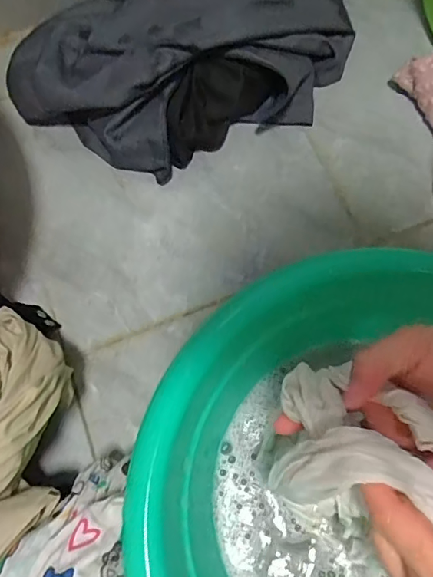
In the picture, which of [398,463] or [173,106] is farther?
[173,106]

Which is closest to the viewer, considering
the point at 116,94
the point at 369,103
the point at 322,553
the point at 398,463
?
the point at 398,463

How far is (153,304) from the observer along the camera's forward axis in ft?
1.533

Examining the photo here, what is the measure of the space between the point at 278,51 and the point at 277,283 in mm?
271

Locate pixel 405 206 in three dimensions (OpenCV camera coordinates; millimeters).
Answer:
(194, -84, 486)

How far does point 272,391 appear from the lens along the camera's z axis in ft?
1.344

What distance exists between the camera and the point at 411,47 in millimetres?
573

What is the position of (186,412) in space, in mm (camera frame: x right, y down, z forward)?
(-21, 88, 349)

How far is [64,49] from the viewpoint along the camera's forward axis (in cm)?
52.2

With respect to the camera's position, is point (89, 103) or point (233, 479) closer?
point (233, 479)

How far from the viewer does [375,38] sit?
22.46 inches

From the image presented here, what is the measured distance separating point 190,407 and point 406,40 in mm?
515

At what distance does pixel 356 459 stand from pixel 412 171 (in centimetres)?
37.1

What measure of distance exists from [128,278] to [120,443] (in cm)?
15.1

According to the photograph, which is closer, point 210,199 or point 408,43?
point 210,199

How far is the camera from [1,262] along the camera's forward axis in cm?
48.6

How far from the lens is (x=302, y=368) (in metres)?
0.313

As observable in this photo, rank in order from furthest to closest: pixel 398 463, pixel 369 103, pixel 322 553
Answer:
1. pixel 369 103
2. pixel 322 553
3. pixel 398 463

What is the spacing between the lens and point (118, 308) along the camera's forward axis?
0.465 m

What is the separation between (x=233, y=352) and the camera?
0.364 m

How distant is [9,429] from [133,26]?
395 mm

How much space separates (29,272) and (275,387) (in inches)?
10.16

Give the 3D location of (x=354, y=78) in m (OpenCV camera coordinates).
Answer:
(0.158, -0.240, 0.545)
